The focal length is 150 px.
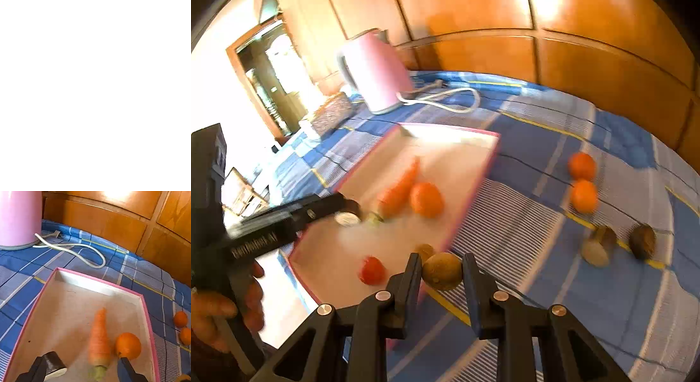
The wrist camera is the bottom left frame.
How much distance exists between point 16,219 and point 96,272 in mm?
258

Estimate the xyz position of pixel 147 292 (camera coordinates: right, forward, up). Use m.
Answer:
(0.138, 0.388, -0.011)

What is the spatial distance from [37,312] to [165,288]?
369mm

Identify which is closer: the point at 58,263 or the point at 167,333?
the point at 167,333

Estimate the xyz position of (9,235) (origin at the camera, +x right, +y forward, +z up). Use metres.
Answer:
(-0.227, 0.348, 0.154)

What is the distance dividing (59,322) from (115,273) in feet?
0.730

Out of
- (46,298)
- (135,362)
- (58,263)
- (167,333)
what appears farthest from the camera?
(58,263)

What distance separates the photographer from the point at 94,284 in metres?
0.303

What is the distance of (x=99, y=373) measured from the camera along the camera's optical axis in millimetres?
170

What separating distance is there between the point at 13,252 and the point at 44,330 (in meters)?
0.272

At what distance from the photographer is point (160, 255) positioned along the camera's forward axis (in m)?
0.506

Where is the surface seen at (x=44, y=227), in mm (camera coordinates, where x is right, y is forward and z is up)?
(-184, 517, 231)

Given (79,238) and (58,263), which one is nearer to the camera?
(58,263)

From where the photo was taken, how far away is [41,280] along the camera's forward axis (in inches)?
11.53

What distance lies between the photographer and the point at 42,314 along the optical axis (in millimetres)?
219

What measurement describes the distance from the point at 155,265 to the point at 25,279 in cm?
44.4

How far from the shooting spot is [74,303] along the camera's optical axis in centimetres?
26.5

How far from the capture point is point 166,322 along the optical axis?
32.3cm

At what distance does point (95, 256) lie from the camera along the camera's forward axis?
443 millimetres

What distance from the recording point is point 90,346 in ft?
0.640

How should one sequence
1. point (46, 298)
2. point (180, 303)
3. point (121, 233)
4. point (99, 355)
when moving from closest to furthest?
point (99, 355)
point (46, 298)
point (180, 303)
point (121, 233)

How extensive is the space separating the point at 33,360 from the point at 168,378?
222mm
